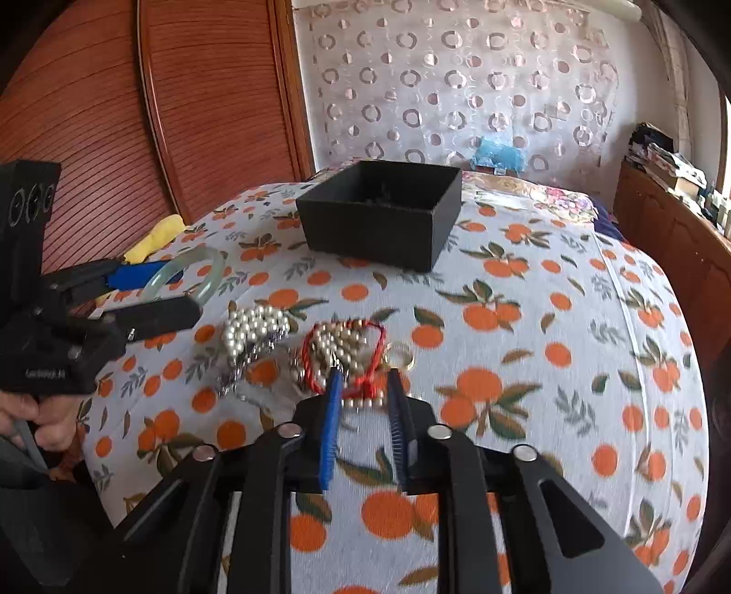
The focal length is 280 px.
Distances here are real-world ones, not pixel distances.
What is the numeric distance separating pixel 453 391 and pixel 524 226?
0.743 ft

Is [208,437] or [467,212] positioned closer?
[208,437]

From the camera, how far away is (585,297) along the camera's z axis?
18.7 cm

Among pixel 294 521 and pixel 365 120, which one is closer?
pixel 294 521

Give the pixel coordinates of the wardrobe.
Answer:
(137, 114)

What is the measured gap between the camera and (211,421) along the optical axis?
0.151 meters

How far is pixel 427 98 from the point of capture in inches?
60.57

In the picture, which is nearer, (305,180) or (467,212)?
(467,212)

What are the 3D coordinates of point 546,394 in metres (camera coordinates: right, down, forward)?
(0.110, 0.052, 0.138)

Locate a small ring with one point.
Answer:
[402, 359]

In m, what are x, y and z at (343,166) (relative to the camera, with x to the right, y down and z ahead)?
(-0.111, -0.760, 1.368)

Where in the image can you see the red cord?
(369, 388)

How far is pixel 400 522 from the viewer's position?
0.103 metres

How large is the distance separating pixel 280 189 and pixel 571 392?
1.587 feet

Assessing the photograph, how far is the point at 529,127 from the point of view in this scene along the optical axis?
1384 millimetres

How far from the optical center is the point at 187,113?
65.7 centimetres

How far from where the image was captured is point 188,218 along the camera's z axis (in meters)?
0.823

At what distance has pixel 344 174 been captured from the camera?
0.957ft

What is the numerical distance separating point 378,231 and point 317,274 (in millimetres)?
67

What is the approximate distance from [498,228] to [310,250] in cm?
20.2
